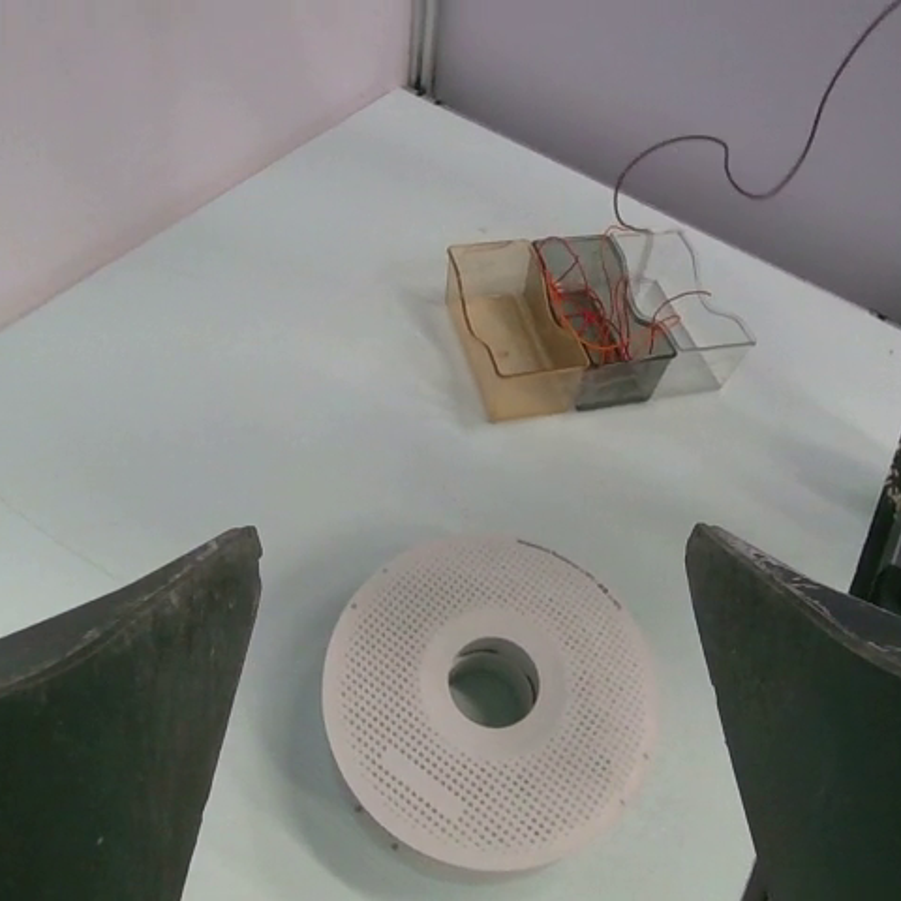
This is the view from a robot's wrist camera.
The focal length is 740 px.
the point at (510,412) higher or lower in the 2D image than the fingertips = higher
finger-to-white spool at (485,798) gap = 0.297 meters
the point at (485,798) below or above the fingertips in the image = below
